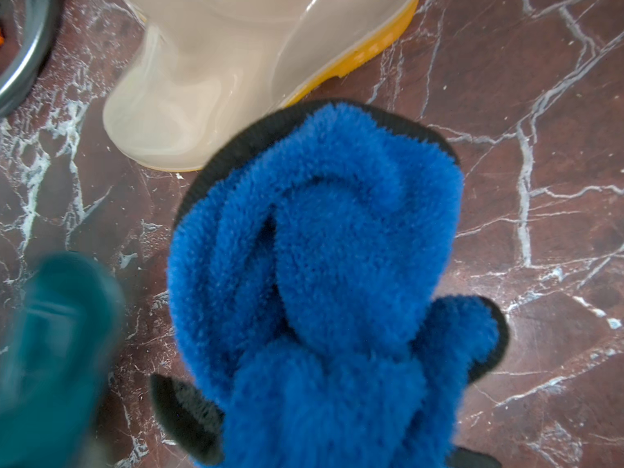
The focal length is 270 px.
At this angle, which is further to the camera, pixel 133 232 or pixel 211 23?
pixel 133 232

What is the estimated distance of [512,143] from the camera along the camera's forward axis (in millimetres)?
174

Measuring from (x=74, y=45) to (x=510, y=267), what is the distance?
41.0 centimetres

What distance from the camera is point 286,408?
0.052m

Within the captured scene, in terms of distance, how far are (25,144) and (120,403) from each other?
0.277 metres

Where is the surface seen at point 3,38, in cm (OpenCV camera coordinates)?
(-31.8, -18.7, 27.5)

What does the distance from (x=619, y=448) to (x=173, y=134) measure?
345mm

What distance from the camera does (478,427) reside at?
0.649 feet

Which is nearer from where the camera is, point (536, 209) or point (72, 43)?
point (536, 209)

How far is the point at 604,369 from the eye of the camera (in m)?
0.174

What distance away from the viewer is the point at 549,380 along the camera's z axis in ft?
0.600

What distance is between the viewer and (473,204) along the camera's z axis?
7.21 inches

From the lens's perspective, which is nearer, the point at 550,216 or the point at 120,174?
the point at 550,216

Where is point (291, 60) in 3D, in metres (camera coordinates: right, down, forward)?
(-0.012, -0.090, 0.152)

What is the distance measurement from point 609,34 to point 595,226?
0.101 meters

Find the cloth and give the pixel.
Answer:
(325, 265)

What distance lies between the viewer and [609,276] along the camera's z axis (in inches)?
6.64

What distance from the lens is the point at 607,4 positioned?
15.5 cm
